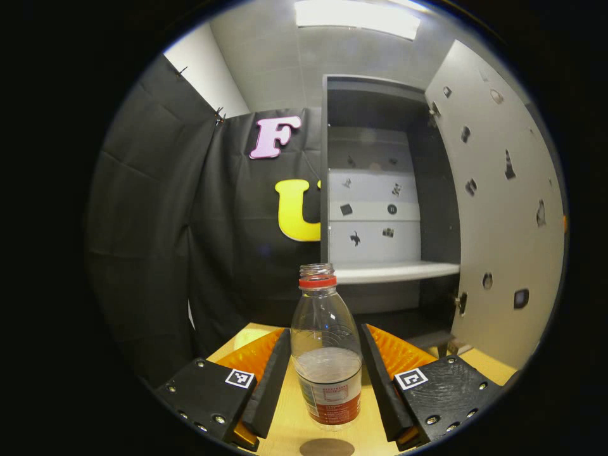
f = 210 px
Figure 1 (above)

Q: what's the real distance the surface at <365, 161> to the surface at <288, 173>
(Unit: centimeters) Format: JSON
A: {"estimate_cm": 39.1}
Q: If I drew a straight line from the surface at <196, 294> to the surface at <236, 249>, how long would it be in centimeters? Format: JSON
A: {"estimate_cm": 39.2}
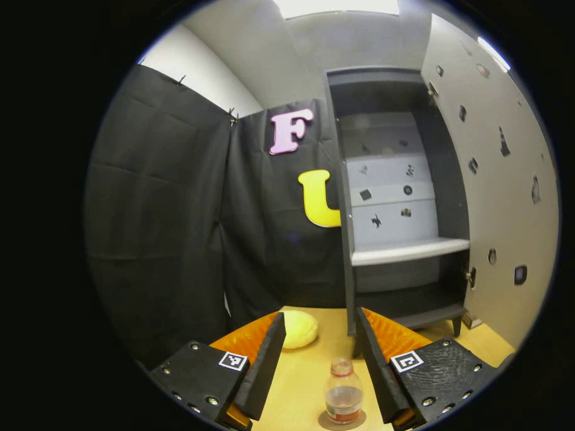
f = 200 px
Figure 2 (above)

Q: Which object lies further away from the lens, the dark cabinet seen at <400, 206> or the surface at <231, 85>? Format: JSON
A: {"estimate": "surface at <231, 85>"}
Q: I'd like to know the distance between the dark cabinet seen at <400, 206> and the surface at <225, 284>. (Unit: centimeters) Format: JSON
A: {"estimate_cm": 102.3}
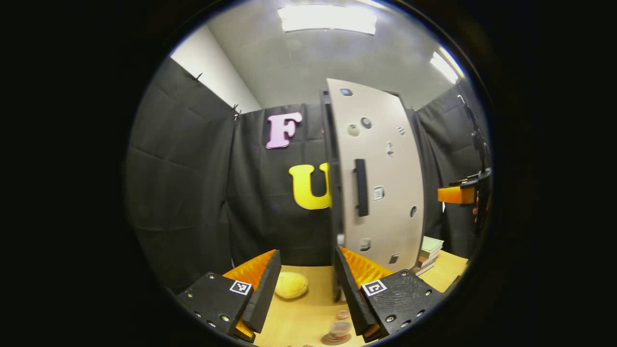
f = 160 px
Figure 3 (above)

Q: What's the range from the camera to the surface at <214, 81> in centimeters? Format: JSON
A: {"estimate_cm": 136.2}
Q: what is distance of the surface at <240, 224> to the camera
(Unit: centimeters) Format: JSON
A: {"estimate_cm": 97.0}
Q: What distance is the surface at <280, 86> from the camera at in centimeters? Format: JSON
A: {"estimate_cm": 238.7}
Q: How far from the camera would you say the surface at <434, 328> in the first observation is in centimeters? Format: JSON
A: {"estimate_cm": 40.4}
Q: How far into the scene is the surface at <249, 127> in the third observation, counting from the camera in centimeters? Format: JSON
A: {"estimate_cm": 118.0}
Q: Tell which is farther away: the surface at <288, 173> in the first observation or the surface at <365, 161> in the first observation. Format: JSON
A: {"estimate": "surface at <288, 173> in the first observation"}
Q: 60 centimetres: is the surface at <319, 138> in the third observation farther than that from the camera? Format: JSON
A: {"estimate": true}
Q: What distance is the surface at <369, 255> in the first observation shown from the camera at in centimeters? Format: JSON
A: {"estimate_cm": 65.5}
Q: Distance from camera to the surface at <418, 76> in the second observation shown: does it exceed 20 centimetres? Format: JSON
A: {"estimate": true}
